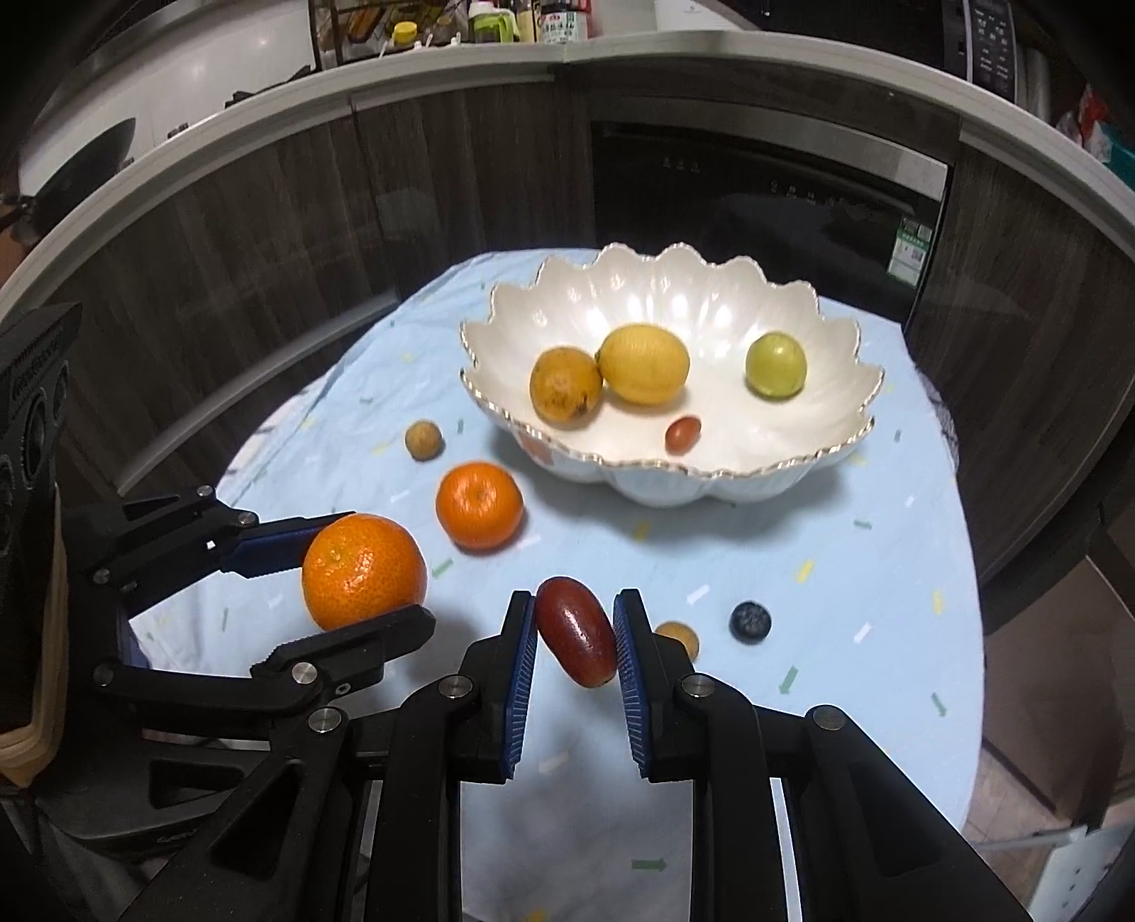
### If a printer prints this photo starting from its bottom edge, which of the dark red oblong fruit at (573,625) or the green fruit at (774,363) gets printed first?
the dark red oblong fruit

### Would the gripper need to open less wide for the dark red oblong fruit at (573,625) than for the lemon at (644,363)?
yes

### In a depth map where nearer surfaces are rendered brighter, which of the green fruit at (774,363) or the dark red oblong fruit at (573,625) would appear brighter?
the dark red oblong fruit

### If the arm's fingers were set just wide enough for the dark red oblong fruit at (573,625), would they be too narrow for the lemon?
yes

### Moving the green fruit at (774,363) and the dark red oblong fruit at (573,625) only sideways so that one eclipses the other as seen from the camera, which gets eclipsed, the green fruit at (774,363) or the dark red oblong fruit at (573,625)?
the green fruit

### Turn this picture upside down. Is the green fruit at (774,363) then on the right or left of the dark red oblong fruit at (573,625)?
left

